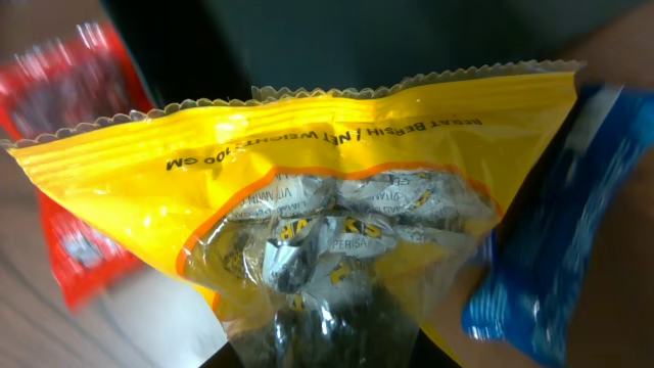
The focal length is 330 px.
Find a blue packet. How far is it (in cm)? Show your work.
Position in the image: (518, 310)
Opposite edges: (511, 343), (613, 88)
Size in the image = sqrt((613 - 511)^2 + (343 - 88)^2) = 275 px
Physical size: about 17.5 cm
Depth = focal length * physical size / size in the image = 330 * 17.5 / 275 = 21.0 cm
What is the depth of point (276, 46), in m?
0.24
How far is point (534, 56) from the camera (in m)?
0.24
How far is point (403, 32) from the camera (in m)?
0.24
